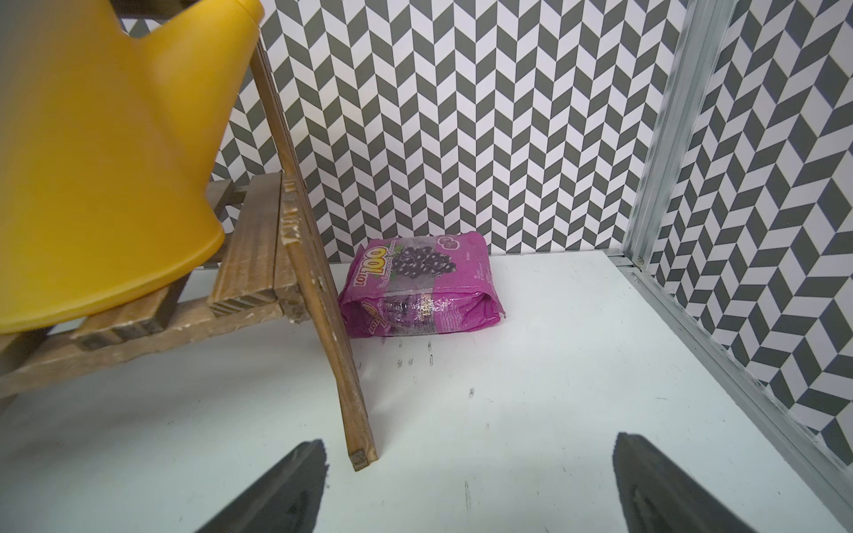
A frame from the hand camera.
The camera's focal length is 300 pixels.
To center on the watering can at pixel column 101, row 161, the arm must translate left.
In the pointing direction, the distance still to close between the jaws and the purple snack packet at pixel column 415, row 285 is 210 mm.
From the lens, the watering can at pixel column 101, row 161 is about 101 mm away.
On the wrist cam picture, the watering can at pixel column 101, row 161 is away from where the fingers aim, vertically, by 75 mm up.
Measured left/right from the fingertips, the purple snack packet at pixel column 415, row 285 sits 36 mm to the left.
